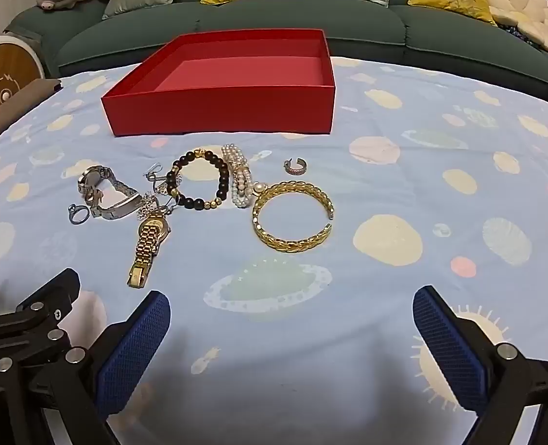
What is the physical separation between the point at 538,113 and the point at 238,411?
0.573 m

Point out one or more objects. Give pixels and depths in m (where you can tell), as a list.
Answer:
- gold watch (148, 245): 0.188 m
- pearl bracelet (240, 179)
- small earring (296, 167): 0.245 m
- silver watch (109, 191): 0.237 m
- silver ring (77, 215)
- dark bead bracelet (197, 179)

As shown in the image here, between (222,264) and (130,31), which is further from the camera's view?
(130,31)

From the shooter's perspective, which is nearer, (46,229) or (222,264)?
(222,264)

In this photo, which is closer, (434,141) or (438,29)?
(434,141)

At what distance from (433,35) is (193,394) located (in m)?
1.090

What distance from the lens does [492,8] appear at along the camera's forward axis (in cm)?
82.7

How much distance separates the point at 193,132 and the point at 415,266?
0.238 metres

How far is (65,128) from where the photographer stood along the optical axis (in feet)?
1.076

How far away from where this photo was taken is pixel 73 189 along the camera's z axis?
241 millimetres

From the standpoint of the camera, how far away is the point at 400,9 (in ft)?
2.816

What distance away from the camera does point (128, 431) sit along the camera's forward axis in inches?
4.49

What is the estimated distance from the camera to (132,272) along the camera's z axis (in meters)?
0.180

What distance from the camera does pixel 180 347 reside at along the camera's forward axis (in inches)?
5.89

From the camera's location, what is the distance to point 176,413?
0.124m

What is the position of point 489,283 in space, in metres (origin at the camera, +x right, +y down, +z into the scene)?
(0.143, 0.044, 0.160)

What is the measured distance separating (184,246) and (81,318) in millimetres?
89

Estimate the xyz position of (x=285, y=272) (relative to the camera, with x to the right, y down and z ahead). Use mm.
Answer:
(7, 30, 180)
